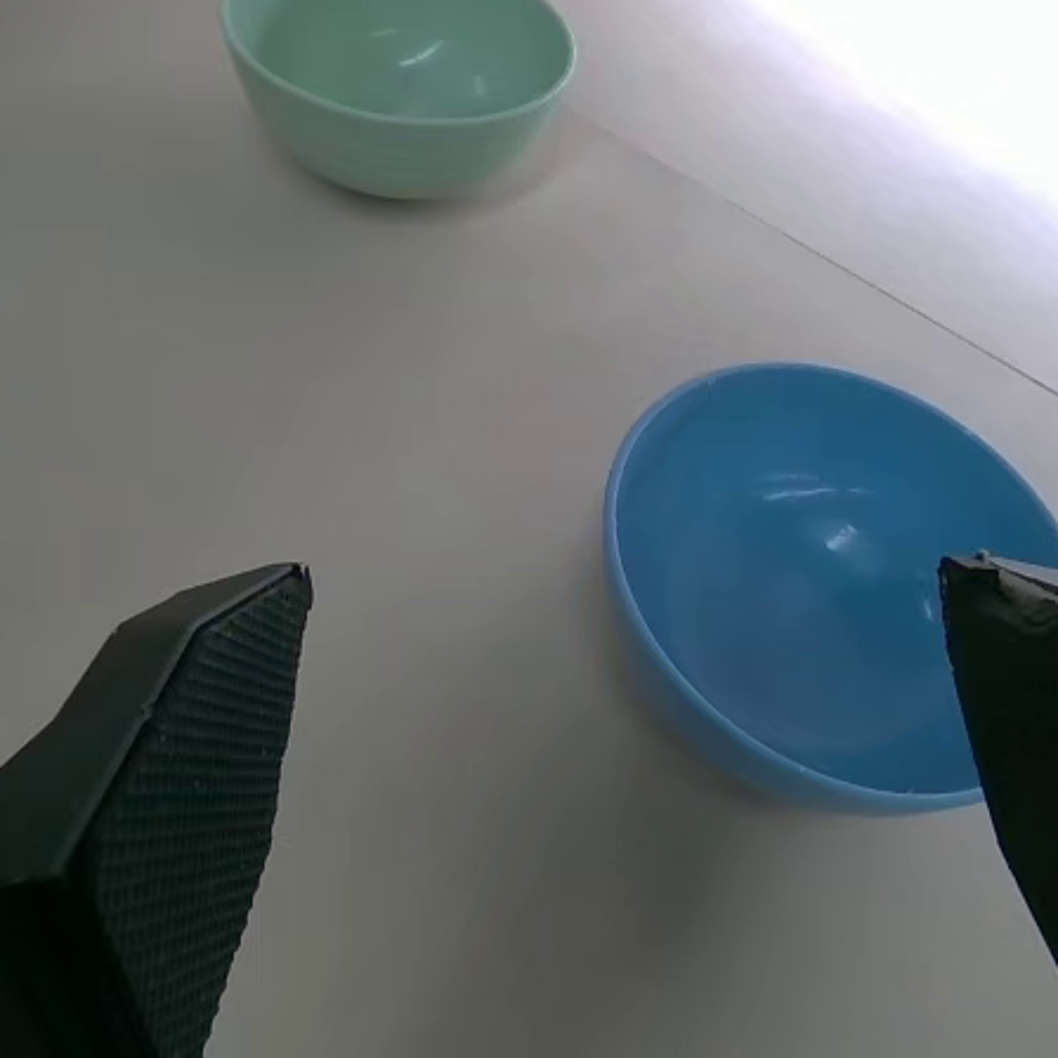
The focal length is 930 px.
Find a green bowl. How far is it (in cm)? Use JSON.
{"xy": [405, 67], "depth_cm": 38.4}
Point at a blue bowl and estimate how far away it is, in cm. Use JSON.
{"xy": [787, 501], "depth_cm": 29.1}
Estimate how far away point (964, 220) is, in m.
0.44
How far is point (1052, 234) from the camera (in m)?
0.45
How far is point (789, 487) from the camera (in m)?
0.29
